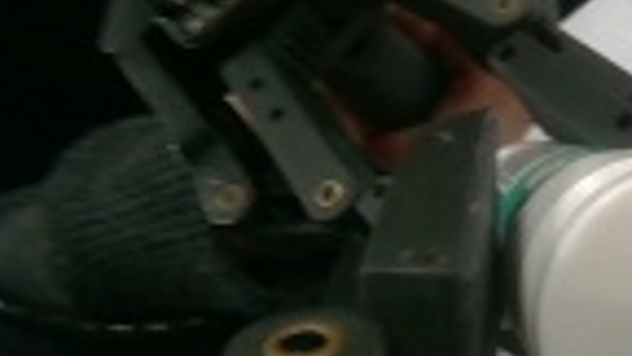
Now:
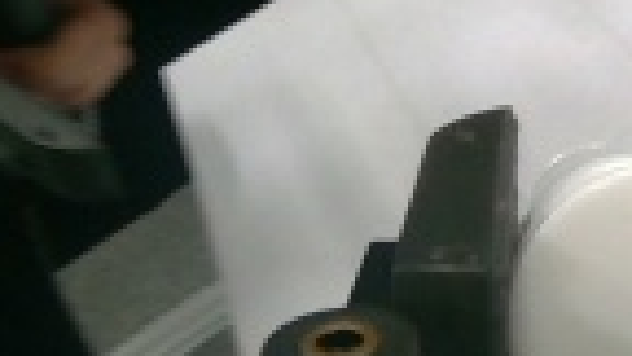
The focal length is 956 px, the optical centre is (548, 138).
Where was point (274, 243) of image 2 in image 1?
hidden
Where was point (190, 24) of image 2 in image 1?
hidden
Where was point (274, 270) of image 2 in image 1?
hidden
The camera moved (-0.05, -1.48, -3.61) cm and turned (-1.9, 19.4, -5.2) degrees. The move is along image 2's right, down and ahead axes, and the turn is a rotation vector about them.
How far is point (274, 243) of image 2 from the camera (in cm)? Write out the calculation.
In image 1: hidden, so can't triangulate
Depth ≈ 41.1 cm
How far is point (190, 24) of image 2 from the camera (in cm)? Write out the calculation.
In image 1: hidden, so can't triangulate
Depth ≈ 121.2 cm
